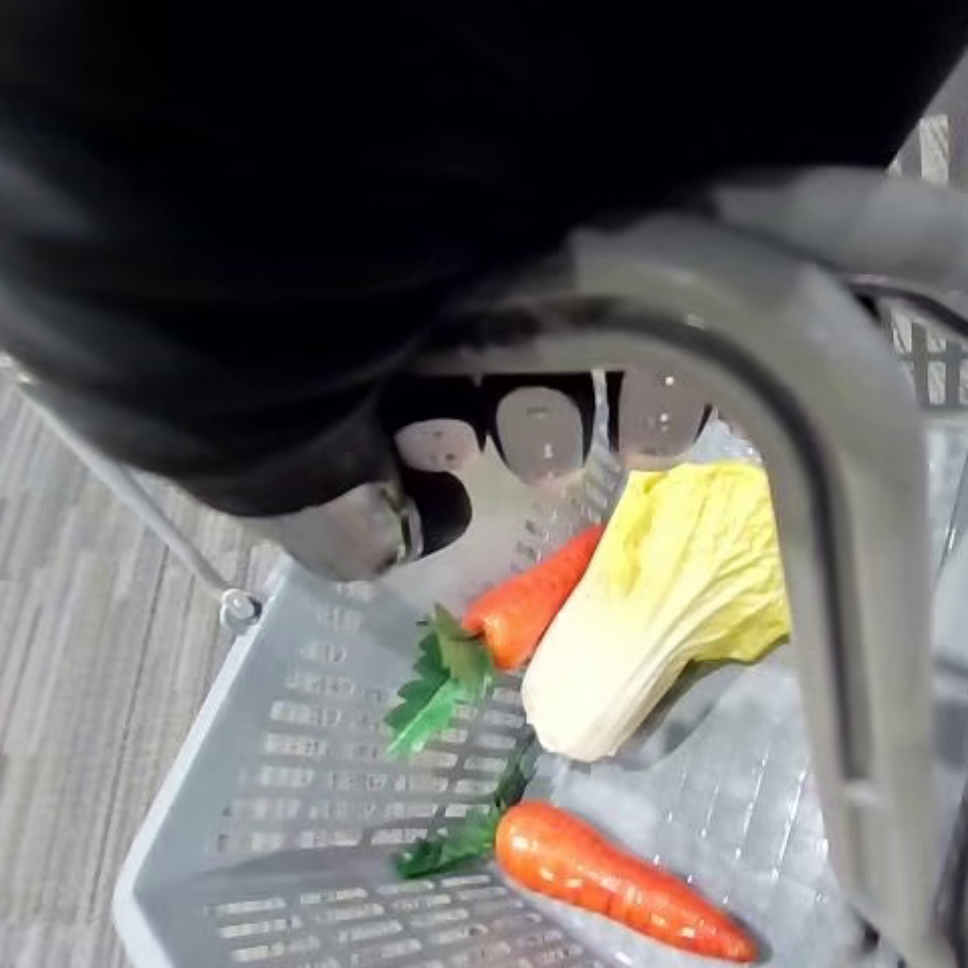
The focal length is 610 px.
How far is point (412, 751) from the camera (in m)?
0.290
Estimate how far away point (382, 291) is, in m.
0.058
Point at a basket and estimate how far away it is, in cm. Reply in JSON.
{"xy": [749, 825], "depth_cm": 28.7}
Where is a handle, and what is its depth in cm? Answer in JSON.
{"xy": [910, 240], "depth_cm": 5.9}
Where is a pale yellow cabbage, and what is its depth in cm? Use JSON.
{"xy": [716, 593], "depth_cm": 29.9}
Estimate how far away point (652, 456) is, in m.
0.100
